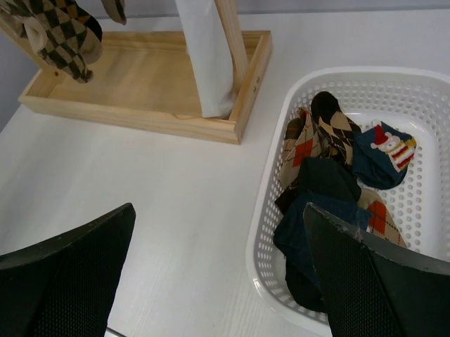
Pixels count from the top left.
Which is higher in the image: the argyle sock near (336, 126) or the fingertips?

The argyle sock near (336, 126).

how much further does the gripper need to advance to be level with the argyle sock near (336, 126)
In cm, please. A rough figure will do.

25 cm.

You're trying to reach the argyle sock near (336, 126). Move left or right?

Right.

